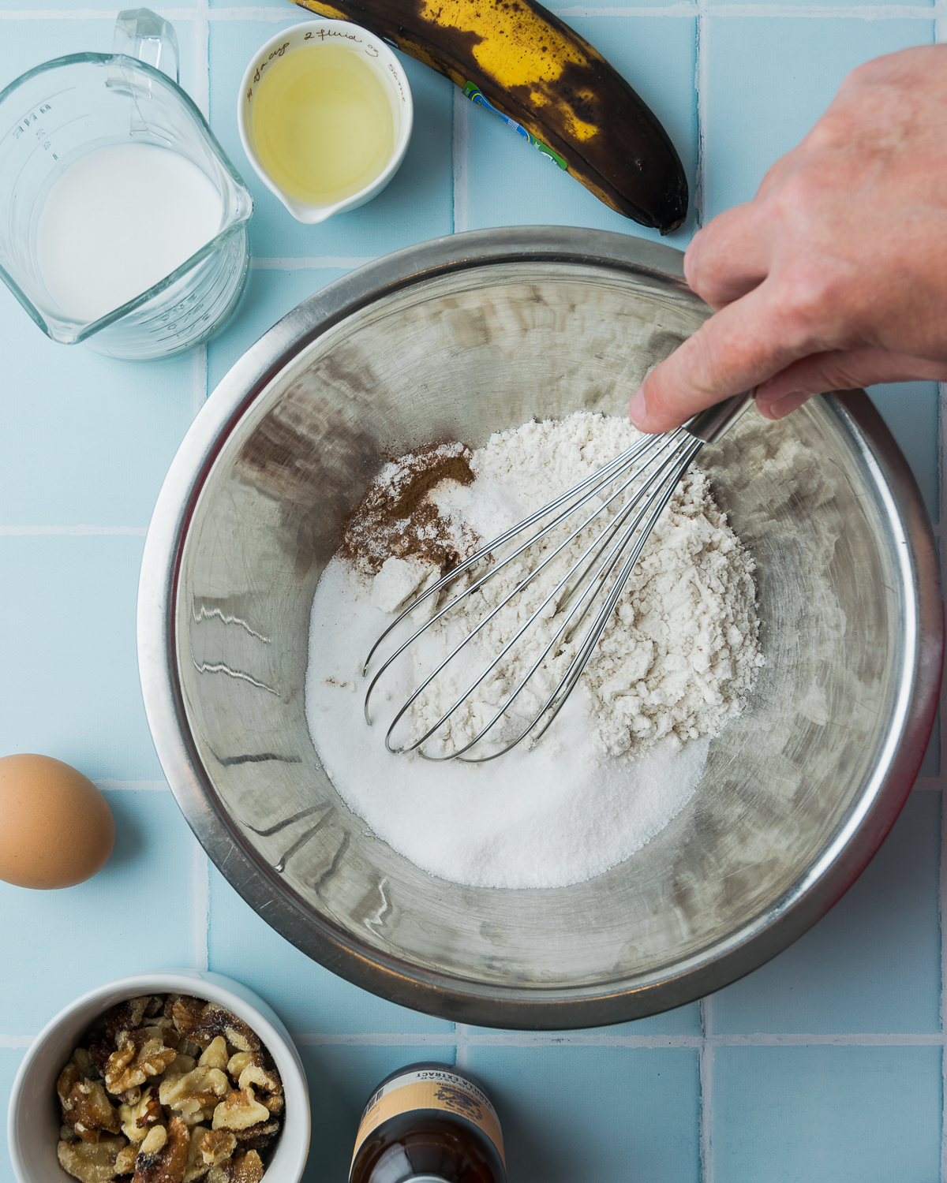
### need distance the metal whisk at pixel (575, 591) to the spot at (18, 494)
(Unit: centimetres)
20.8

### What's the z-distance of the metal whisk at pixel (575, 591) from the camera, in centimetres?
33.7

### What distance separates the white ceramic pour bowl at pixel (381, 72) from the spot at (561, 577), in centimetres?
18.3

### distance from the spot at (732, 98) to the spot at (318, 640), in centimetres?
24.2

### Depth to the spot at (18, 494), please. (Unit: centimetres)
37.4

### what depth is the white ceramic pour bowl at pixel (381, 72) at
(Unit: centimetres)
34.5

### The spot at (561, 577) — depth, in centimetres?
33.5

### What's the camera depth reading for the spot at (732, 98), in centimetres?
36.2

